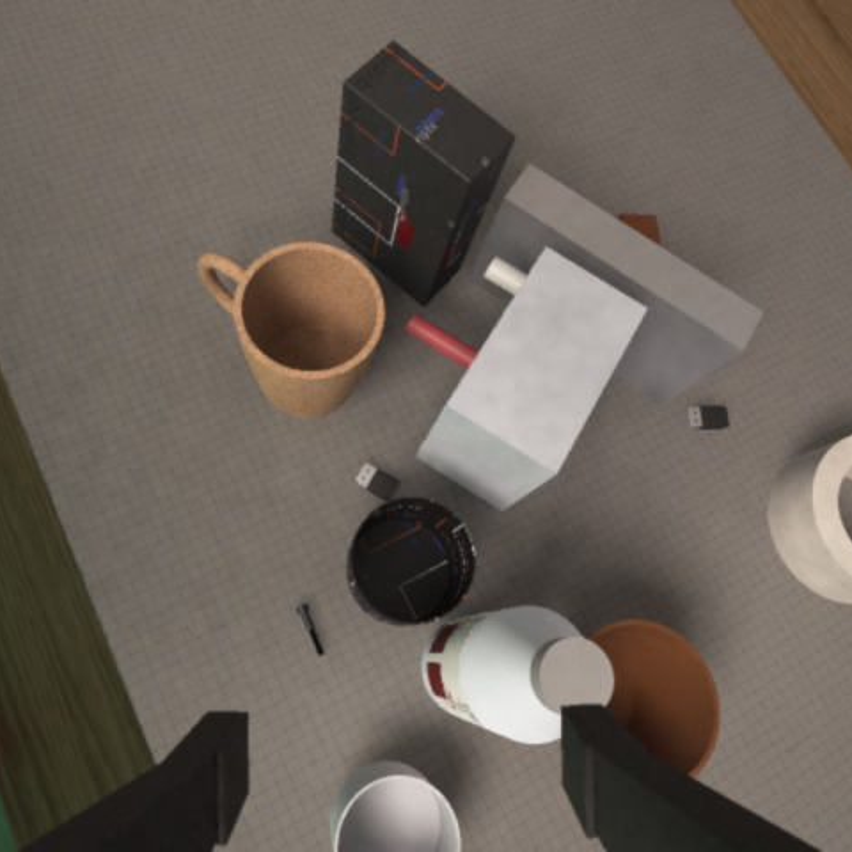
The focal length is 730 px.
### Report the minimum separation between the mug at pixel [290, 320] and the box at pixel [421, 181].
5.1 cm

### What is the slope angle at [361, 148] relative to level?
90 deg

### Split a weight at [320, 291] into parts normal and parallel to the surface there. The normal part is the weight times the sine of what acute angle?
5 deg

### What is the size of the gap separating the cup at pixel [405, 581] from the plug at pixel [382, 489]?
1.1 cm

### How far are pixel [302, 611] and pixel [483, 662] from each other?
15.9 cm

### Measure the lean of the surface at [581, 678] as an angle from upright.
90 deg

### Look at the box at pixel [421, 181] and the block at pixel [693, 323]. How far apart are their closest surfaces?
0.8 cm

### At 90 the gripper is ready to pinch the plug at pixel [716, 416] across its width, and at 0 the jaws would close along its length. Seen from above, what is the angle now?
1 deg

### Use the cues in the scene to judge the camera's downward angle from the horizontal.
70 deg

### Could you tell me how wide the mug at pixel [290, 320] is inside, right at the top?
7.7 cm

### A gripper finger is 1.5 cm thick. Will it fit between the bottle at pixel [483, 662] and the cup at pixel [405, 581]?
No

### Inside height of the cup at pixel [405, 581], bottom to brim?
6.3 cm

